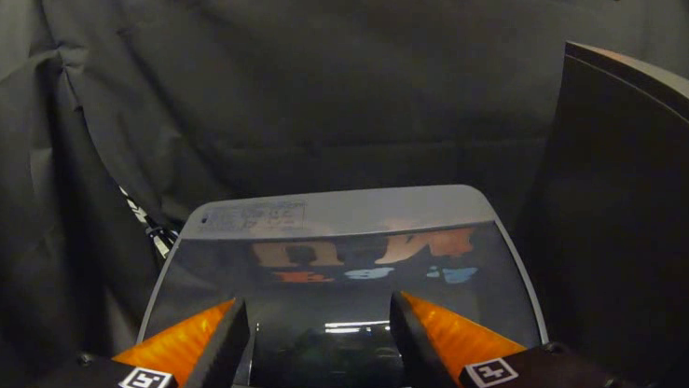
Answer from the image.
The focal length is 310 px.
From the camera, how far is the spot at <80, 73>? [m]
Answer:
0.417 m
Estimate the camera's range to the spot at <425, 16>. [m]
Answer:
0.437 m
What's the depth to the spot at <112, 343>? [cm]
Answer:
53.3 cm
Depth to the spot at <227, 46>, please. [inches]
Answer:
19.2 in
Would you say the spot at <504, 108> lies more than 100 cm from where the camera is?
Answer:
no
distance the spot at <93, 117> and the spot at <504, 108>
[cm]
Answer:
88.9 cm
